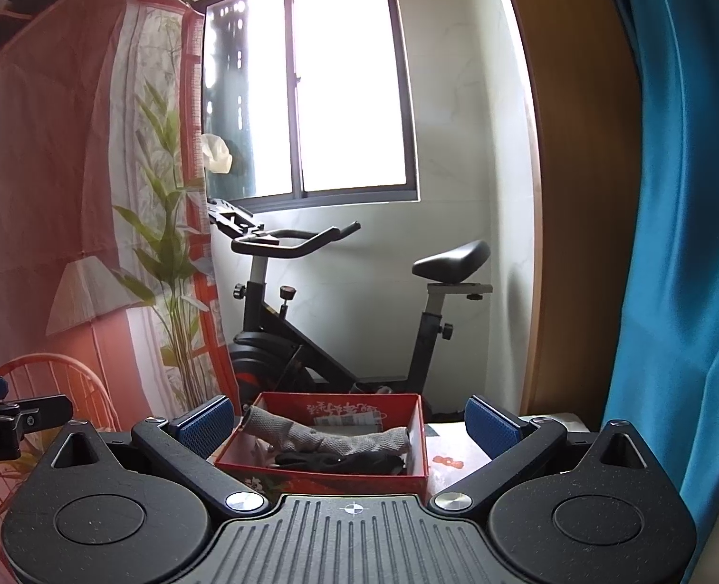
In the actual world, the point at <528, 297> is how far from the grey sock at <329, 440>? About 0.600 m
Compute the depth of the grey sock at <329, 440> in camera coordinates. About 0.538 m
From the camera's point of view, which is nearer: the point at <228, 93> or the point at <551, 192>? The point at <551, 192>
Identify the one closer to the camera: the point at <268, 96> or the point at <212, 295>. The point at <212, 295>
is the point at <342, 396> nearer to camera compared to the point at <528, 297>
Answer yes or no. Yes
